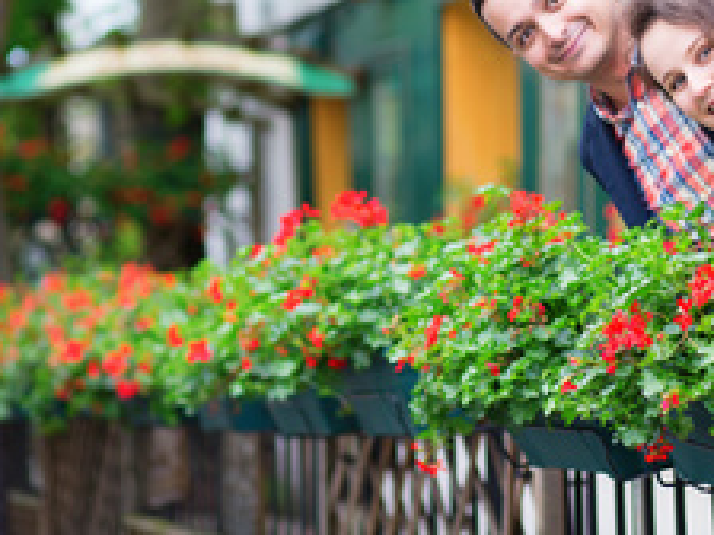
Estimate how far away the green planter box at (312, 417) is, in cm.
650.0
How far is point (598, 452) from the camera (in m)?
4.820
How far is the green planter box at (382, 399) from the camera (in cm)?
613.3
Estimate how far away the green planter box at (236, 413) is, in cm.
718.0
